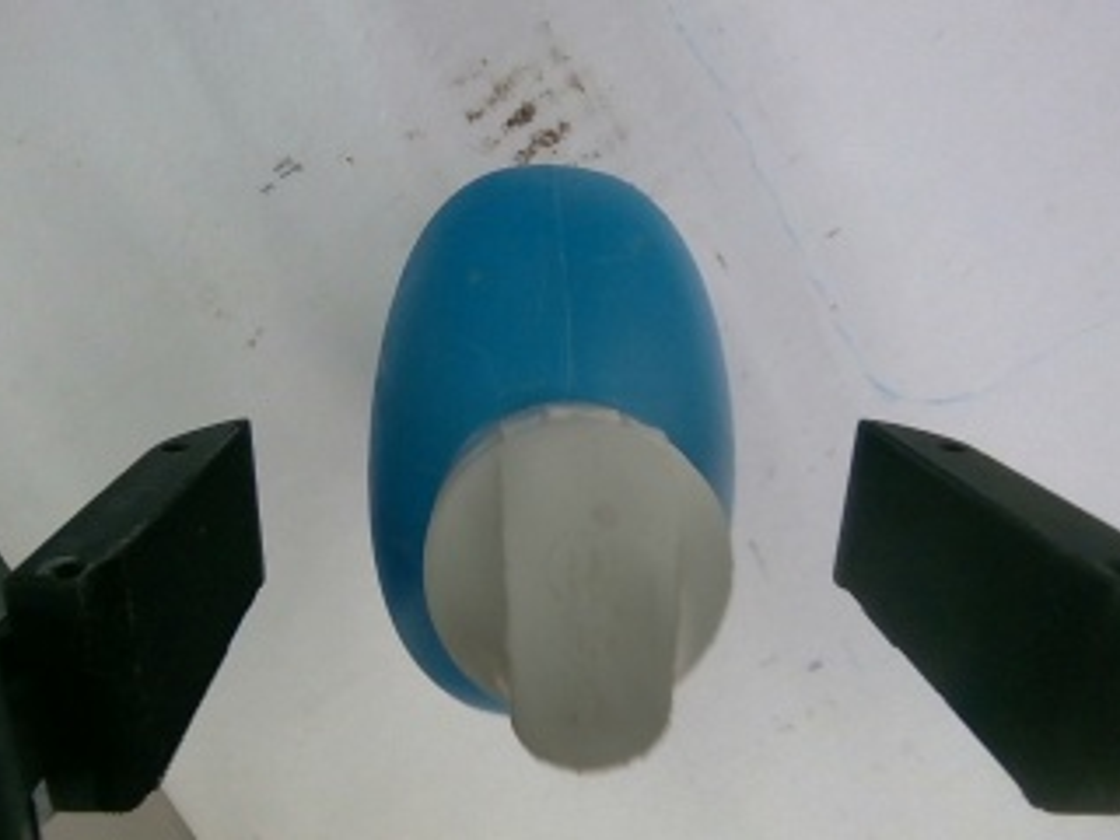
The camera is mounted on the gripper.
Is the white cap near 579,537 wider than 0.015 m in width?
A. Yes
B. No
A

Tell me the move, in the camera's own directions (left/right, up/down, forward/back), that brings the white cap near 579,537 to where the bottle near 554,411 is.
left 0.003 m; up 0.012 m; back 0.004 m

